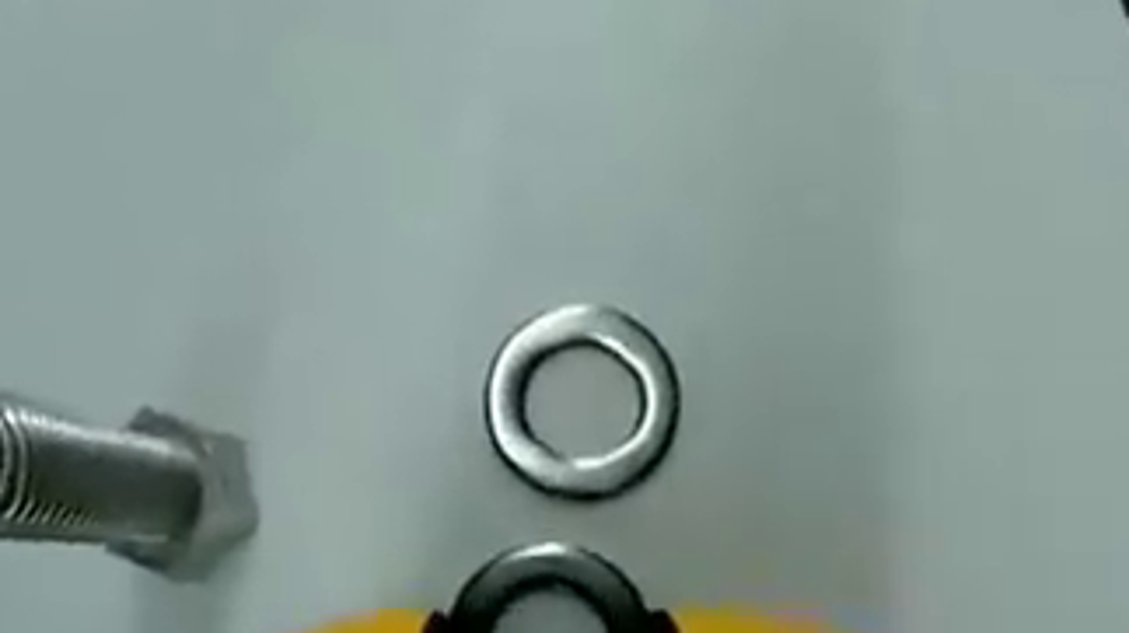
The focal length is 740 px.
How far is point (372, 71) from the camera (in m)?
0.162
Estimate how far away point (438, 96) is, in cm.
15.9
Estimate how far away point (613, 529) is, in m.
0.130
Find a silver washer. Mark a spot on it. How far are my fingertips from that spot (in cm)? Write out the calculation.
Where the fingertips would meet: at (523, 571), depth ≈ 12.4 cm
Silver washer: at (571, 326), depth ≈ 14.2 cm
Ahead = object depth − fingertip depth = 14.2 − 12.4 = 1.8 cm
Right of the fingertips ≈ 0.9 cm
Down from the fingertips ≈ -4.3 cm
Distance = √(ahead² + right² + down²) = √(1.8² + 0.9² + (-4.3)²) = 4.7 cm
